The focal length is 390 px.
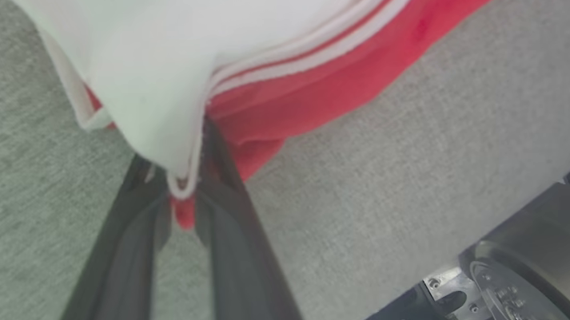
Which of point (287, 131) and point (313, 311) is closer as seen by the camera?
point (287, 131)

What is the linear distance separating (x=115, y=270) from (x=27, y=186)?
50 mm

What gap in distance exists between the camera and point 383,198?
13.8cm

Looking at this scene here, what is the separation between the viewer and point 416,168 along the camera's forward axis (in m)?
0.138

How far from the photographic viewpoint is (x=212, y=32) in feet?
0.274

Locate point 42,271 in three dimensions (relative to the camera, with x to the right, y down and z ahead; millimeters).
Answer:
(-67, 32, 104)

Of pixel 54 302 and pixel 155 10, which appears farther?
pixel 54 302

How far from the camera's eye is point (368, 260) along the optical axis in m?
0.147

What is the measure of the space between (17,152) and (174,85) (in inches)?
1.79

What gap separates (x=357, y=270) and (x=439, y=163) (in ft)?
0.147

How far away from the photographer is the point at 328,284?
0.146 m

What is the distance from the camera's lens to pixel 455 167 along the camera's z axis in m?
0.143

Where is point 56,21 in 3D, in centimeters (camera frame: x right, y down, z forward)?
(-5.0, -3.0, 7.6)

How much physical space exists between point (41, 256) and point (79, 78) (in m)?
0.053

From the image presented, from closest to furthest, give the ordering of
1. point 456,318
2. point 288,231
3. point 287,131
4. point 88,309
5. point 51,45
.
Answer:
point 88,309 < point 51,45 < point 287,131 < point 288,231 < point 456,318

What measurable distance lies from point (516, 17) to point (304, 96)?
0.073 meters

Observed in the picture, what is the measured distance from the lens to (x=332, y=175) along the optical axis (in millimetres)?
128

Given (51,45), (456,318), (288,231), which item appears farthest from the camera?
(456,318)

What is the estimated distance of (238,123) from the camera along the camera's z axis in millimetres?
101

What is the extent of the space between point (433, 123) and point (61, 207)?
0.113m

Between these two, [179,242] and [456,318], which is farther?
[456,318]

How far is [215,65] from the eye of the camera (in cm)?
8.6

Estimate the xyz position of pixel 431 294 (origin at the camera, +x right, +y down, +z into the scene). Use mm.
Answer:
(148, 136, 467)
